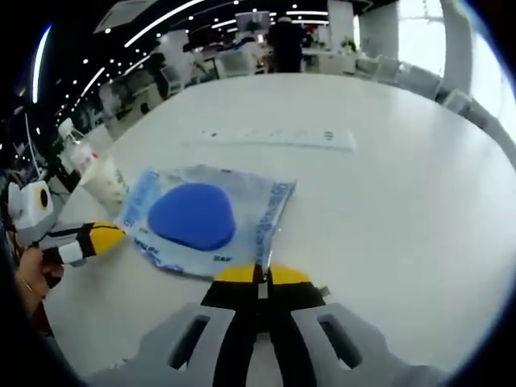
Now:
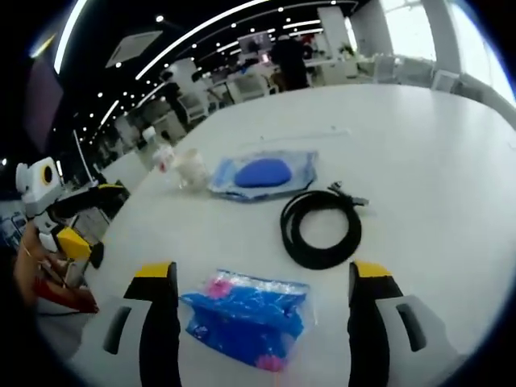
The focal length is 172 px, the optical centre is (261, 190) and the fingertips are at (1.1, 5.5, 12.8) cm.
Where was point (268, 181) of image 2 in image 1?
[193, 238]
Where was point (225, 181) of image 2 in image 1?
[141, 213]
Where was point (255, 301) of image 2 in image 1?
out of view
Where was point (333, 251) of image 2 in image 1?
out of view
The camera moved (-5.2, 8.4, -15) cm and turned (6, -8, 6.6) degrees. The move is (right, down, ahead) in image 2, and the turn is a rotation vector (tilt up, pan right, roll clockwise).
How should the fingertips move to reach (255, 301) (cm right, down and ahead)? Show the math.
Same point in image 1: out of view, so can't triangulate
Estimated depth ~ 15.5 cm
Right of the camera ~ -0.6 cm
Down from the camera ~ 12.0 cm
Offset = (right, down, depth) - fingertips = (-0.6, 12.0, 15.5) - (1.1, 5.5, 12.8) = (-1.7, 6.5, 2.7) cm
Would closing now pinch that exact spot? no
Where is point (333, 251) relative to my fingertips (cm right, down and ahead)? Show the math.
Same point in image 1: out of view, so can't triangulate
Estimated depth ~ 17.3 cm
Right of the camera ~ 8.1 cm
Down from the camera ~ 7.0 cm
Offset = (right, down, depth) - fingertips = (8.1, 7.0, 17.3) - (1.1, 5.5, 12.8) = (7.0, 1.5, 4.5) cm
Would closing now pinch that exact spot? no
